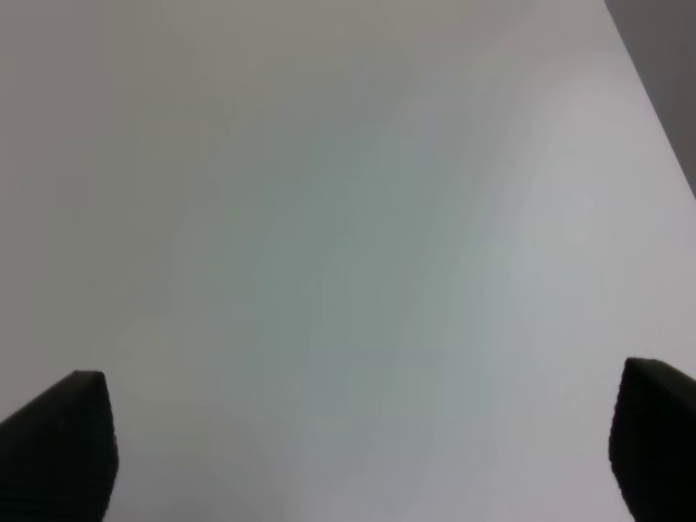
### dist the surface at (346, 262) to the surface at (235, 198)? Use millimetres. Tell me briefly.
Straight-line distance, the surface at (346, 262) to the surface at (235, 198): 79 mm.

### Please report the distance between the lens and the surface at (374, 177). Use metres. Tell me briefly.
The distance from the camera to the surface at (374, 177) is 0.425 m.

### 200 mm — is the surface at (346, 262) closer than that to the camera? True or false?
false

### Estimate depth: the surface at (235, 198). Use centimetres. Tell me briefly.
From the lens, the surface at (235, 198) is about 40.0 cm away.

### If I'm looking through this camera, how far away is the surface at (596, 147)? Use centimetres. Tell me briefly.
The surface at (596, 147) has a depth from the camera of 46.5 cm.

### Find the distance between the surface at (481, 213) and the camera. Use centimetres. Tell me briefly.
The range from the camera to the surface at (481, 213) is 42.0 cm.

